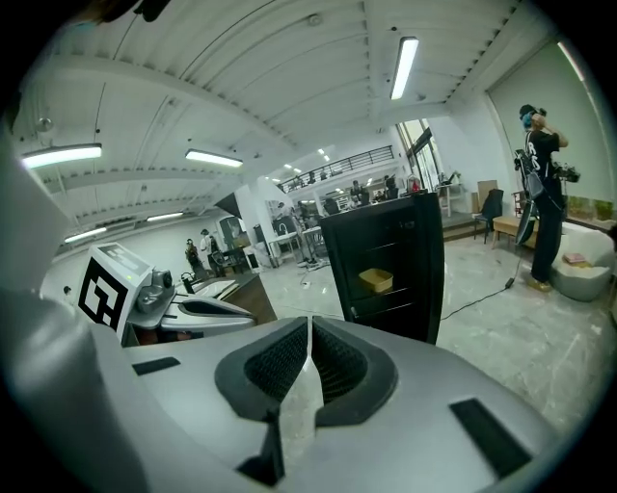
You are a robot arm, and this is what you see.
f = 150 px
Range to the point at column 442, row 279?
A: 0.4 m B: 0.6 m C: 0.3 m

A

What distance separates the point at column 334, row 344 from the point at column 210, row 246?
A: 2.6 m B: 4.5 m

B

i need the depth for the point at column 257, row 151
A: 5.8 m B: 2.8 m

B

